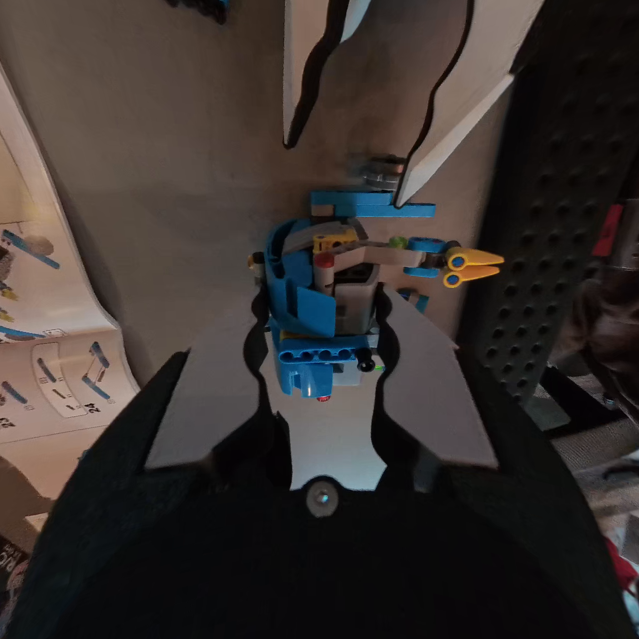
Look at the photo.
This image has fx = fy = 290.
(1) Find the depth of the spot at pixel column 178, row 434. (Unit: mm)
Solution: 68 millimeters
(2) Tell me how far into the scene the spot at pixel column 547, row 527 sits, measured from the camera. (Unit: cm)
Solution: 5.1 centimeters
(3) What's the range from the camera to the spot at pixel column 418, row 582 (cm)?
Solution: 4.3 centimeters
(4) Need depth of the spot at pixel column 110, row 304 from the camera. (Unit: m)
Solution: 0.222 meters
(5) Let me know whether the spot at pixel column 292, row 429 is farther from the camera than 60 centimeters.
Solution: no
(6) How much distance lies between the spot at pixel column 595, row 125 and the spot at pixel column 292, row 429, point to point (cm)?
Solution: 35.4 centimeters
